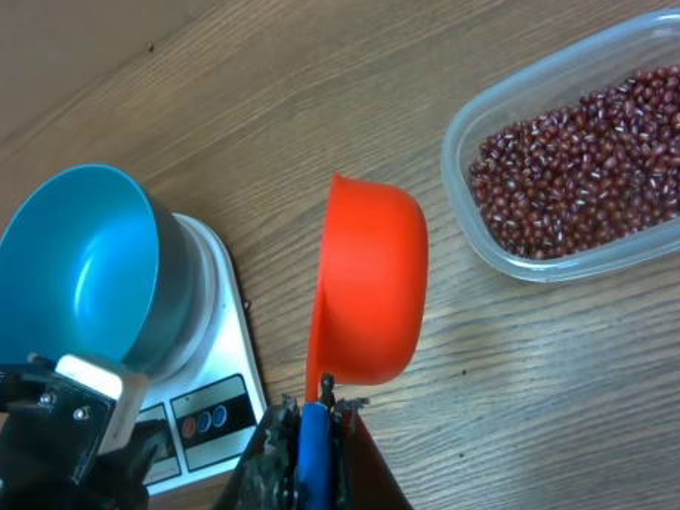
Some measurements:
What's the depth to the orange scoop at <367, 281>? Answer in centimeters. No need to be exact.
It's roughly 10 cm from the lens.

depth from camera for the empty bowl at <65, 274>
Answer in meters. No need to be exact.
Estimated at 0.39 m.

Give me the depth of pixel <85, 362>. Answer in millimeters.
Roughly 233 mm.

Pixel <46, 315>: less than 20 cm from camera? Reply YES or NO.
NO

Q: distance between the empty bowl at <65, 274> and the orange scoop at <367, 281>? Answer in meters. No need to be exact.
That's roughly 0.38 m.

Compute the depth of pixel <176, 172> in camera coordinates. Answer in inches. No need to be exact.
The camera is 18 in from pixel <176, 172>.

